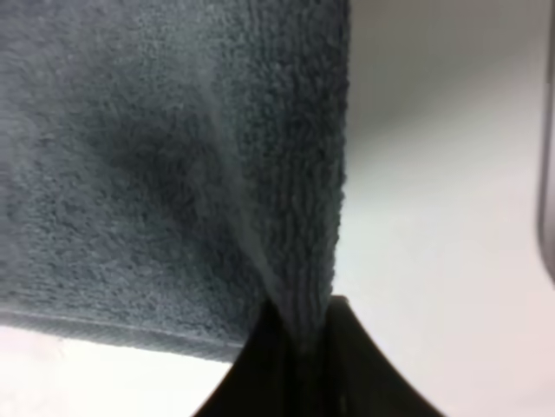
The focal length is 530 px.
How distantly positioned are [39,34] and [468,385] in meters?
0.199

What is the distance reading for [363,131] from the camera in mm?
184

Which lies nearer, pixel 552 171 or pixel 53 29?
pixel 53 29

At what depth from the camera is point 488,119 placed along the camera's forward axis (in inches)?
7.28

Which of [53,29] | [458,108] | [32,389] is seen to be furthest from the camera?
[32,389]

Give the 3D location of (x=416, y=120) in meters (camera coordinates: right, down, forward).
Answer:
(0.049, -0.030, 0.184)

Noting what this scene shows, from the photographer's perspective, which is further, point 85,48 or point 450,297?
point 450,297

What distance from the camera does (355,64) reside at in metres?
0.179

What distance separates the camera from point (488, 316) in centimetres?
20.4

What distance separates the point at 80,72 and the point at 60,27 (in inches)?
0.56

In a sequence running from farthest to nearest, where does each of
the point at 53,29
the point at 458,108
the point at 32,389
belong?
the point at 32,389, the point at 458,108, the point at 53,29

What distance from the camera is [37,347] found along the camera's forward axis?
0.200 meters

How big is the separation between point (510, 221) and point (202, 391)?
0.437ft

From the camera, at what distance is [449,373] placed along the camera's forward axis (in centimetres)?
21.0

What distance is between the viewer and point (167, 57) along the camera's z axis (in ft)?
0.535

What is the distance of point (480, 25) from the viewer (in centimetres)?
17.7

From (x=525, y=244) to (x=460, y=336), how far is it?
1.68 inches

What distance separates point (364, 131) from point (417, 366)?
0.095m

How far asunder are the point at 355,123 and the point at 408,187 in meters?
0.030

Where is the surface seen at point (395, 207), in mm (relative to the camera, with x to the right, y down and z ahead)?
(43, 0, 192)

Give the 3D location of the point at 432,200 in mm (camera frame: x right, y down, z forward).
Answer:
(56, -2, 191)

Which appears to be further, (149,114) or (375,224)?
(375,224)

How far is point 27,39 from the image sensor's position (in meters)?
0.164
